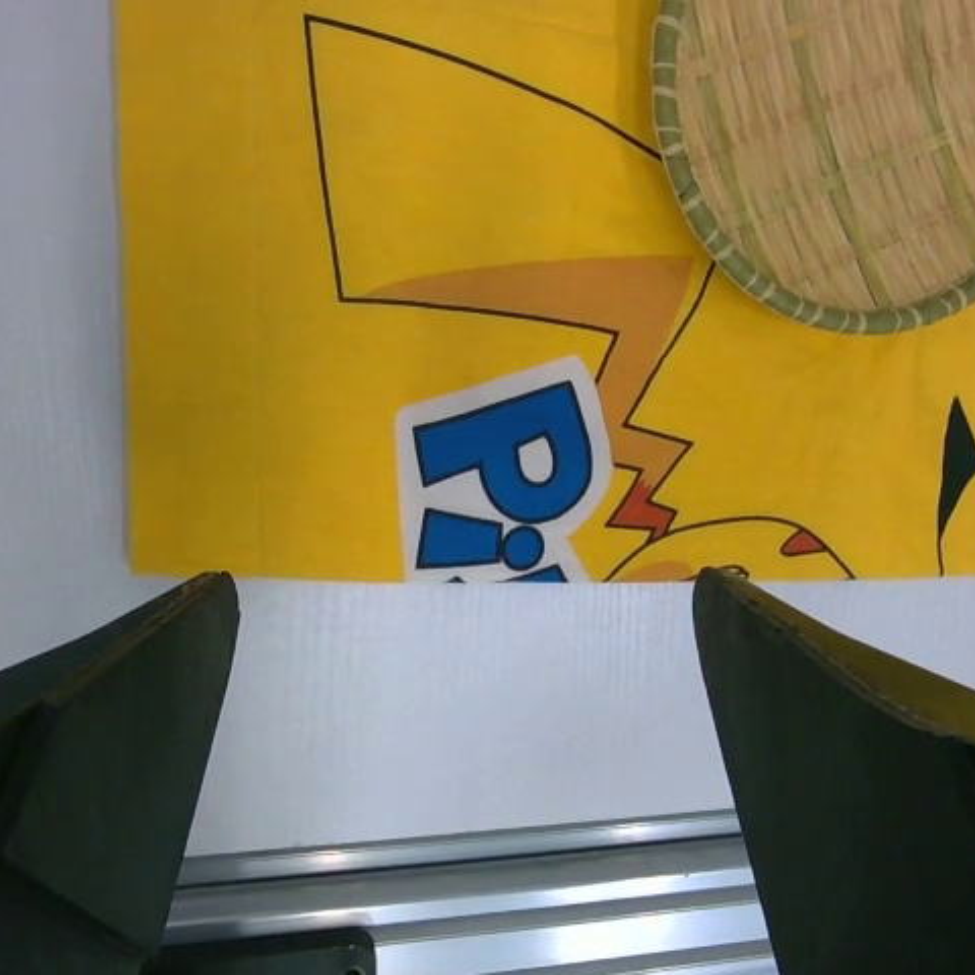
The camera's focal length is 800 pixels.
> fingertips to the yellow cartoon placemat seen at 439,344, forward component along the gripper's pointing direction only?
around 144 mm
> Give the lateral move that would center the gripper on the yellow cartoon placemat seen at 439,344.
left by 9 mm
